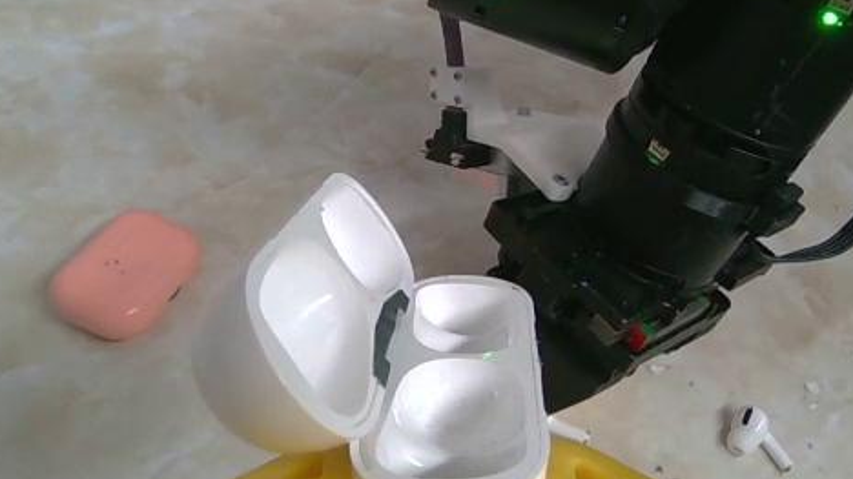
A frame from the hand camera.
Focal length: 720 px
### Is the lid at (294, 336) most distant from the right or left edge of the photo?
right

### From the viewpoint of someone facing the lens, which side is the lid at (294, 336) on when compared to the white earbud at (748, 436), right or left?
right

